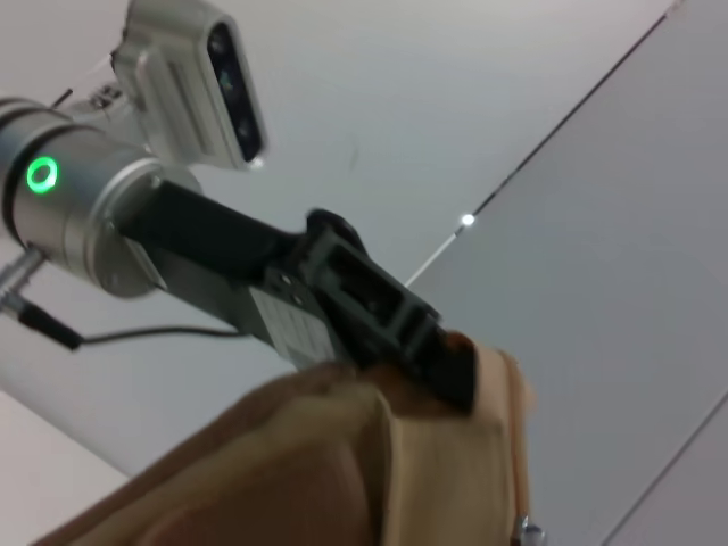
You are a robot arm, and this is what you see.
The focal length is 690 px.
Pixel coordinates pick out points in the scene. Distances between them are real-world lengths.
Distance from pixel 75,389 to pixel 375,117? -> 44 cm
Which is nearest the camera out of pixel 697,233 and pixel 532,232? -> pixel 697,233
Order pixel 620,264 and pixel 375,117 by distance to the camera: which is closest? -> pixel 620,264
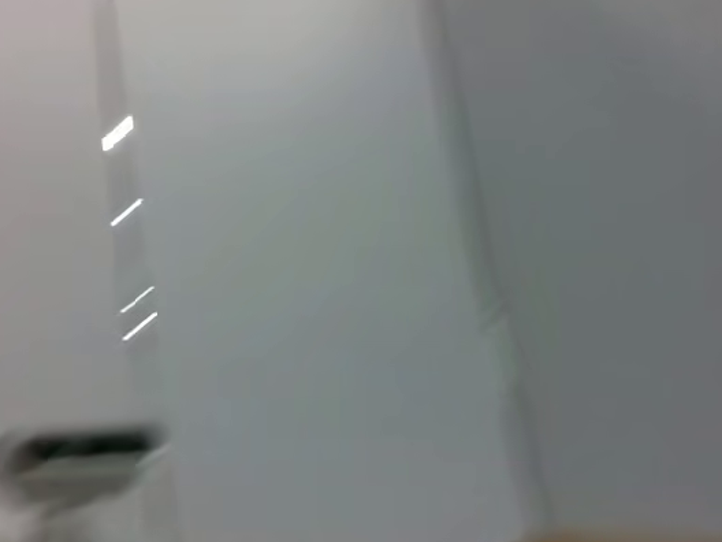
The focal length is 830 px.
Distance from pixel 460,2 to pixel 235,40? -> 26 cm
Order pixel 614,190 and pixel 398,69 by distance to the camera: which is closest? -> pixel 614,190
